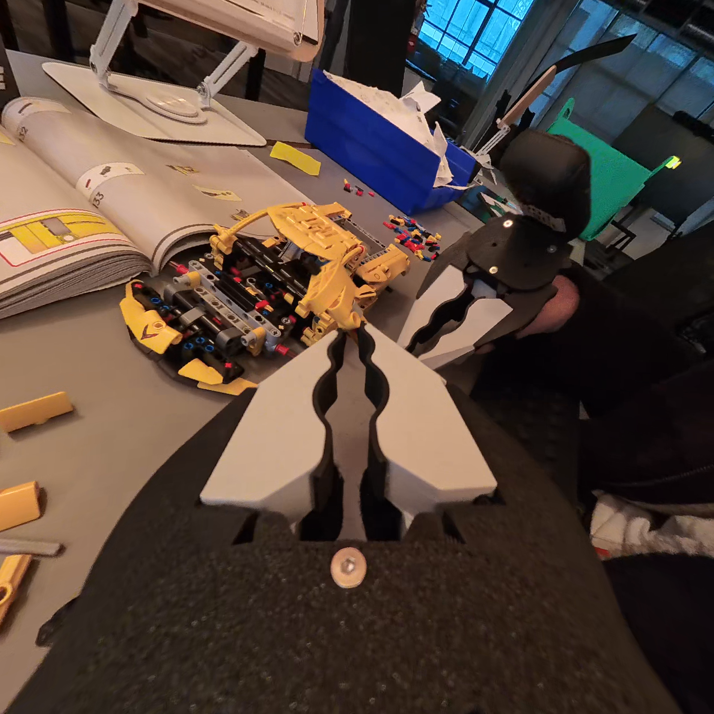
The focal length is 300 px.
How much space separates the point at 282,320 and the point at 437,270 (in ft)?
0.457

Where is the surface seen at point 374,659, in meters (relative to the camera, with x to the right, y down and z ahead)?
(0.002, 0.040, 0.041)

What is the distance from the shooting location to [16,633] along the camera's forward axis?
0.351ft

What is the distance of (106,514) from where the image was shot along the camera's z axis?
136 millimetres

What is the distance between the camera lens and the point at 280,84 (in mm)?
3265

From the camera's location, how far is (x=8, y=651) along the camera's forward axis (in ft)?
0.341

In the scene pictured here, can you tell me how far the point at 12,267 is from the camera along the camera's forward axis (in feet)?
0.544

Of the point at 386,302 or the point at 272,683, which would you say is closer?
the point at 272,683

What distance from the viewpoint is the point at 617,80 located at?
16.079 ft

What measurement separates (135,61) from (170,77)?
0.933 ft

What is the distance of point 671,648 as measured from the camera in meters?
0.169

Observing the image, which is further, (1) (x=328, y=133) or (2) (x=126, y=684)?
(1) (x=328, y=133)

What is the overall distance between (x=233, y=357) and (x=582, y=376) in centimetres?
33.2

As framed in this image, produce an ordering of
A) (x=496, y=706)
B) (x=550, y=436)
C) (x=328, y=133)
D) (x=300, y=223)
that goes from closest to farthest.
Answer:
1. (x=496, y=706)
2. (x=300, y=223)
3. (x=550, y=436)
4. (x=328, y=133)

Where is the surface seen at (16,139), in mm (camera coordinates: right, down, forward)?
(-259, -165, 228)

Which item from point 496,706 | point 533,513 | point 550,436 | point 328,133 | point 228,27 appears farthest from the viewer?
point 328,133

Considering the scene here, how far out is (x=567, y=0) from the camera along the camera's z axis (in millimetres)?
4775

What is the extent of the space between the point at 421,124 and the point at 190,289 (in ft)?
1.844

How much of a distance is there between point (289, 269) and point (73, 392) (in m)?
0.151

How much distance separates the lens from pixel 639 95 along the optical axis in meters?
4.802

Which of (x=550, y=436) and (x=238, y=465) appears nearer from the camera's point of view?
(x=238, y=465)

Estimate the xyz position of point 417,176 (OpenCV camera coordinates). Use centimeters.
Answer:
(9.9, -29.8, 49.9)

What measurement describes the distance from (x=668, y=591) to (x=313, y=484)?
0.249 metres
